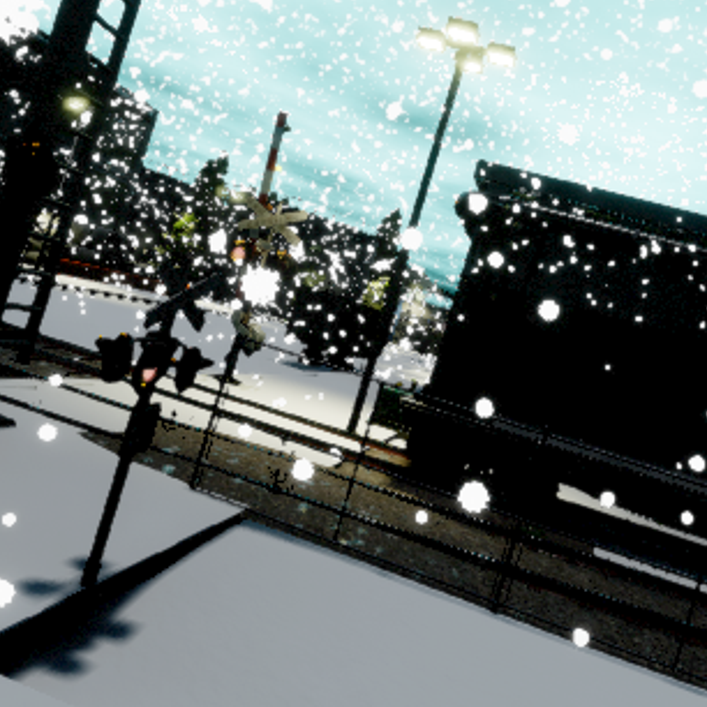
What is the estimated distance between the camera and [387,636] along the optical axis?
24.4ft

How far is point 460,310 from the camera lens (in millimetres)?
14221

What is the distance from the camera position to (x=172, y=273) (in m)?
5.88

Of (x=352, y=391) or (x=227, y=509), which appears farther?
(x=352, y=391)

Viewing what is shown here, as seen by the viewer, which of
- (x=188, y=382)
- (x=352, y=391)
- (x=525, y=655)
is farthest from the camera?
(x=352, y=391)

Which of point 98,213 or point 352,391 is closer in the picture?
point 352,391

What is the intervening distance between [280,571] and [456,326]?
7155 millimetres

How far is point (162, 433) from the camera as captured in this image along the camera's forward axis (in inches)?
487

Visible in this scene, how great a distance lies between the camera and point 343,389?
2745 centimetres

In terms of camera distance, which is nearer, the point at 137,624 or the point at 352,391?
the point at 137,624

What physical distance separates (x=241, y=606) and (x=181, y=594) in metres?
0.58

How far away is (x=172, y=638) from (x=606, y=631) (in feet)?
17.0

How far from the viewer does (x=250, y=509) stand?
31.3ft

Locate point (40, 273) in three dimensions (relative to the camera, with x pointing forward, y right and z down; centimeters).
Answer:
(991, -405, -107)

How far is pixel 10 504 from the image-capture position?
7.59m

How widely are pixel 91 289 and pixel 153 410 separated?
1458 inches

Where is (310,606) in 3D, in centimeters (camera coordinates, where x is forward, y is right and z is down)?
(767, -40, 254)

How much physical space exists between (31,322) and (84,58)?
351 centimetres

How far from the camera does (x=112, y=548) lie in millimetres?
7197

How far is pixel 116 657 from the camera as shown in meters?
6.29

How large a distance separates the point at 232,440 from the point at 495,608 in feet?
19.0

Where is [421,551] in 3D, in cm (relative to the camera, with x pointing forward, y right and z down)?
(974, 92, 255)

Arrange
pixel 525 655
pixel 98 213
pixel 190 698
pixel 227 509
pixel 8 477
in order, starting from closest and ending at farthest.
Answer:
pixel 190 698 → pixel 525 655 → pixel 8 477 → pixel 227 509 → pixel 98 213
